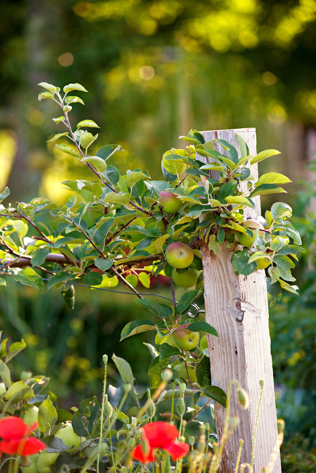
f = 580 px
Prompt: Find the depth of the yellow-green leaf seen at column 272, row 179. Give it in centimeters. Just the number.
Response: 117.4

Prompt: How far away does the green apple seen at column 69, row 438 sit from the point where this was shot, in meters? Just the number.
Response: 1.330

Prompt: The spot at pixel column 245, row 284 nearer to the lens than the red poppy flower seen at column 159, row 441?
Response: Nope.

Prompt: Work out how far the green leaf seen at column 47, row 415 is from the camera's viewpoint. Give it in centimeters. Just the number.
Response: 127.6

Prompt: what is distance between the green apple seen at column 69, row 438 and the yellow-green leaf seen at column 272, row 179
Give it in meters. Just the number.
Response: 0.740

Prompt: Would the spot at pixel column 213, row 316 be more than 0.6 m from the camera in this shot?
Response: Yep.

